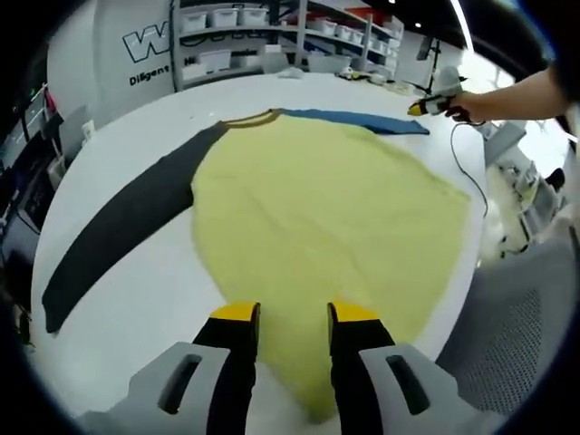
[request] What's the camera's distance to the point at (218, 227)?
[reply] Roughly 175 millimetres.
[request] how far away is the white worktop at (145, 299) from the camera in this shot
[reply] Roughly 119 millimetres.
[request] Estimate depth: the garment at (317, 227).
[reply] Roughly 183 millimetres.
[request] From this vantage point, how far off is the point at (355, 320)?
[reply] Roughly 85 millimetres.
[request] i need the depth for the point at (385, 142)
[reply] Roughly 318 millimetres.
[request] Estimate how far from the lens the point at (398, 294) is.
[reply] Roughly 140 millimetres.
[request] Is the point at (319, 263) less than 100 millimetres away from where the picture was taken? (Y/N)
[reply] N.
